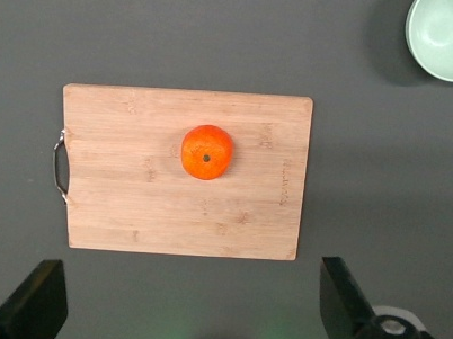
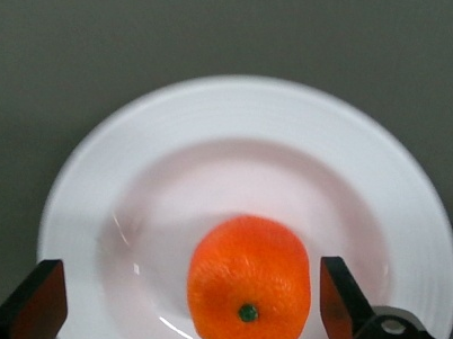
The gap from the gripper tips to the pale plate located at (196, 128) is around 10cm.
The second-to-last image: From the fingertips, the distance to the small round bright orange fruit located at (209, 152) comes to 37cm.
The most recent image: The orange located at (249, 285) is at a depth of 21cm.
